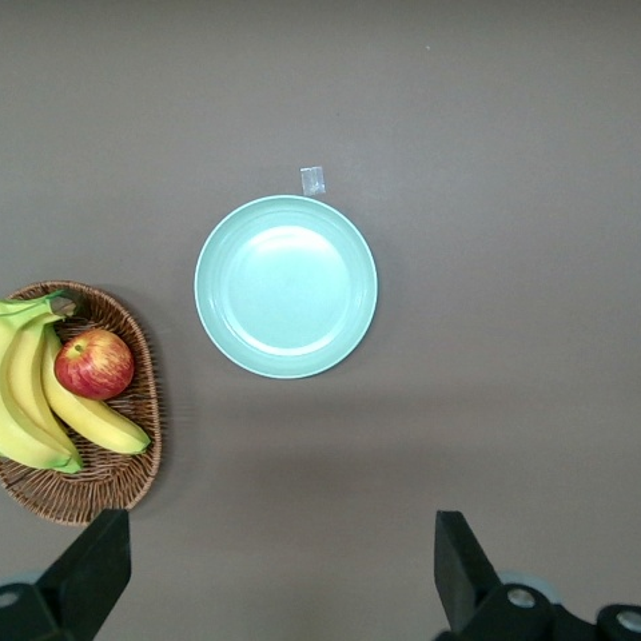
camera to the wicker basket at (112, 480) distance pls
Approximately 605 mm.

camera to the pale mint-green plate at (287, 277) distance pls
Approximately 574 mm.

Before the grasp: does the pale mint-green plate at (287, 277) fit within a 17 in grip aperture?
Yes

